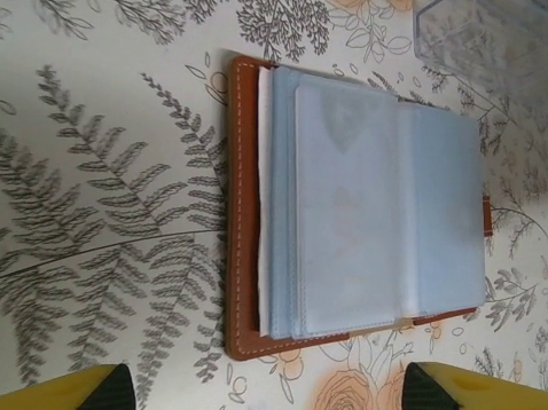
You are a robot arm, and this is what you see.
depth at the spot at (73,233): 12.1 cm
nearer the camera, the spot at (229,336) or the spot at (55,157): the spot at (55,157)
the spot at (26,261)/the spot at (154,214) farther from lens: the spot at (154,214)
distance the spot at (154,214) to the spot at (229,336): 4.7 cm
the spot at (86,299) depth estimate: 12.2 cm
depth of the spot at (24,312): 11.2 cm
